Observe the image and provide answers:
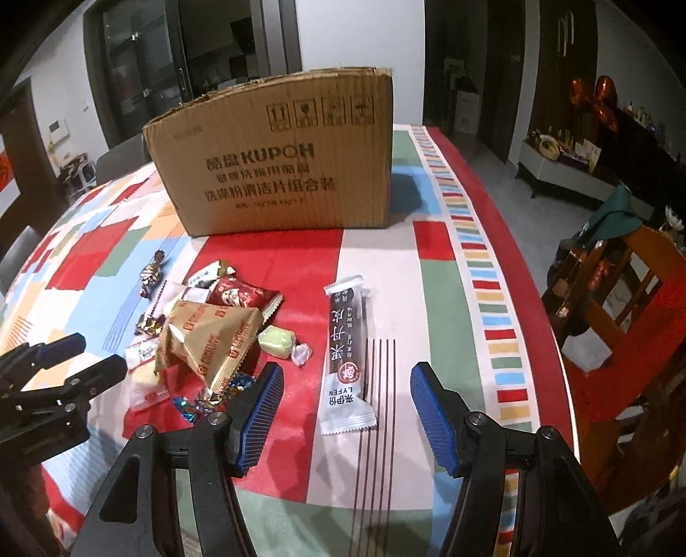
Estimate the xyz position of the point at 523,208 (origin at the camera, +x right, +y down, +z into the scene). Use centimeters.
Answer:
(130.8, -64.9, 157.1)

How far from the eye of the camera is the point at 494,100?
79.86 inches

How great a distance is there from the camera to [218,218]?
0.250m

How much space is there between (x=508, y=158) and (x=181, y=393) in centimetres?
290.0

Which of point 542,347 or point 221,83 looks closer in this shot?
point 542,347

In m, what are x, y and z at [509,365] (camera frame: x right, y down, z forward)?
(0.115, 0.050, 0.157)

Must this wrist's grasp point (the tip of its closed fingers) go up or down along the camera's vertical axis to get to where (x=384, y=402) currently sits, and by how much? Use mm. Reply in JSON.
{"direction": "down", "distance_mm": 29}

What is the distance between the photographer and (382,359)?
17.1 centimetres

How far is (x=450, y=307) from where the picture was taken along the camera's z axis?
19.3 cm

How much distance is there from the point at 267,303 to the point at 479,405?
166mm

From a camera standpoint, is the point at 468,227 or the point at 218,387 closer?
the point at 218,387

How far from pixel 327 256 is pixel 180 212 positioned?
0.178 metres

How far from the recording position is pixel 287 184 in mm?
217

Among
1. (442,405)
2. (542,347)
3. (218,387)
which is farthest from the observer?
(542,347)

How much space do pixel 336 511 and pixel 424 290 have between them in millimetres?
170

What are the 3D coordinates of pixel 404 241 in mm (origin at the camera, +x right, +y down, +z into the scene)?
(55, -51, 245)

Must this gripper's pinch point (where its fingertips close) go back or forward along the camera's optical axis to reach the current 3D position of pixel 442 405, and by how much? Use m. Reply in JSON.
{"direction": "back", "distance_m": 0.051}

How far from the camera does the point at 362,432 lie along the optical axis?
0.461ft

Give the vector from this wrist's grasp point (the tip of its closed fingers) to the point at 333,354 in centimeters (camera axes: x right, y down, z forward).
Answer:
(-0.9, 0.0, 3.2)

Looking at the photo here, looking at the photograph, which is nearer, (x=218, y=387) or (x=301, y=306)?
(x=218, y=387)

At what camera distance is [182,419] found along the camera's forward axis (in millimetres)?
144

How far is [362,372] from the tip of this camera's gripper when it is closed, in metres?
0.030

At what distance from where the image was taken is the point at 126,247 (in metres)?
0.287

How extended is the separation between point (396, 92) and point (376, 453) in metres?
1.413

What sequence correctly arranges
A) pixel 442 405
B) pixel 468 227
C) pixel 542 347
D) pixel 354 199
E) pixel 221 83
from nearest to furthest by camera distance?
pixel 442 405
pixel 542 347
pixel 354 199
pixel 468 227
pixel 221 83

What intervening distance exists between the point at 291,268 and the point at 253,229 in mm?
77

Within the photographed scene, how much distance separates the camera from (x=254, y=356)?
0.176 metres
